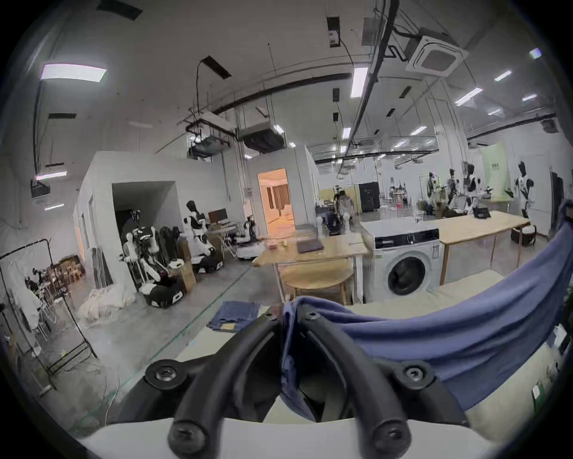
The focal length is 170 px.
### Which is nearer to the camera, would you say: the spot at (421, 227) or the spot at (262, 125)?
the spot at (421, 227)

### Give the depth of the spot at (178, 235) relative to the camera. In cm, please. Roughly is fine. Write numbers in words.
three hundred seventy-five centimetres

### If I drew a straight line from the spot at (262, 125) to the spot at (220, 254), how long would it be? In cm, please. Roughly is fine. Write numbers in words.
three hundred eighty-two centimetres

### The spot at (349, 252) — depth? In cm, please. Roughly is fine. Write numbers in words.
one hundred twenty-six centimetres

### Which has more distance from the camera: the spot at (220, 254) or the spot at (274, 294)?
the spot at (220, 254)

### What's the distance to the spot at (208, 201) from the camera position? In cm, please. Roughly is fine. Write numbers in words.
five hundred twenty-seven centimetres

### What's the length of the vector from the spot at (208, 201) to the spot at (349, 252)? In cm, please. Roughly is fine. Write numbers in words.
five hundred nineteen centimetres

